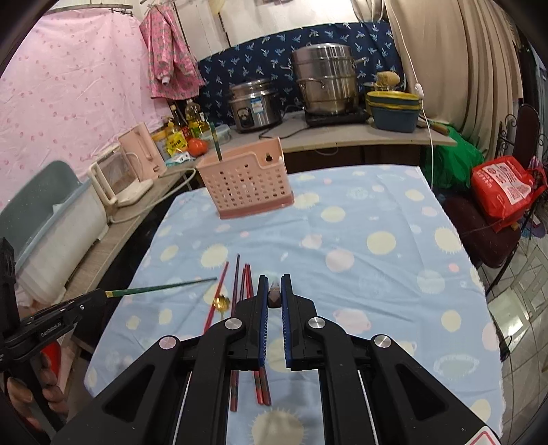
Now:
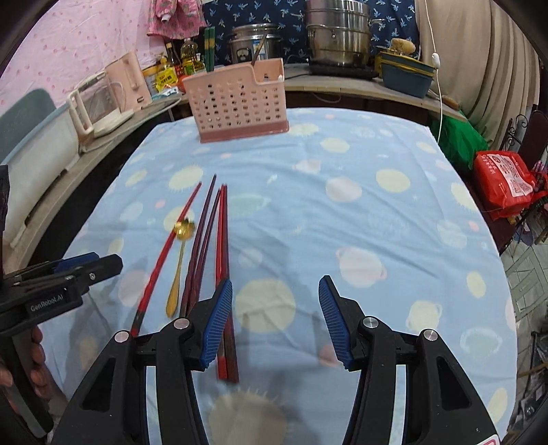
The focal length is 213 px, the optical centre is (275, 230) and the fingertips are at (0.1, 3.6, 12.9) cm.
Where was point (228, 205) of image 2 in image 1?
[252, 281]
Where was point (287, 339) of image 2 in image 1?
[302, 376]
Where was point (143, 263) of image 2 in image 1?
[192, 330]
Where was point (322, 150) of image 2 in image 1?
[323, 221]
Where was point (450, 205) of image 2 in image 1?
[431, 254]
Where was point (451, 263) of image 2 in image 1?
[428, 307]
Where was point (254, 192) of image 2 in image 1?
[272, 269]
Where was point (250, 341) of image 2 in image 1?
[277, 378]
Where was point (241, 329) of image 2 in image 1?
[271, 371]
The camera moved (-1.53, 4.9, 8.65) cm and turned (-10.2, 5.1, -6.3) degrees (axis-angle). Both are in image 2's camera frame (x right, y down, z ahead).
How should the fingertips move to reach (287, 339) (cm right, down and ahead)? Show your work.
In image 1: (302, 376)
Lens distortion: large, but it has little effect on this depth
Corrected for the turn = (302, 376) rotated by (10.2, -5.1, 6.3) degrees = (269, 326)
Parallax in x = 269 - 287 = -18 px
Pixels from centre = 269 - 275 = -6 px
Depth = (focal length · move right - pixels from centre · move ahead) / parallax = (213 · (-1.53) - (-6) · 8.65) / (-18) = (-325.89 - (-51.9)) / (-18) = -273.99 / (-18) = 15.2 cm
Right of the camera ≈ 0.9 cm
Down from the camera ≈ 8.6 cm
From the fingertips = (right, down, depth) - fingertips = (0.9, 8.6, 15.2) - (0.1, 3.6, 12.9) = (0.8, 5.0, 2.3) cm
Would the fingertips close on that exact spot? no
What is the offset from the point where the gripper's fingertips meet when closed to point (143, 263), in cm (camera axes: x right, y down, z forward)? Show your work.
In image 1: (192, 330)
Lens distortion: too large to triangulate
Estimated depth ≈ 21.6 cm
Right of the camera ≈ -15.8 cm
Down from the camera ≈ 4.0 cm
From the fingertips = (right, down, depth) - fingertips = (-15.8, 4.0, 21.6) - (0.1, 3.6, 12.9) = (-15.9, 0.4, 8.7) cm
Would the fingertips close on that exact spot? no
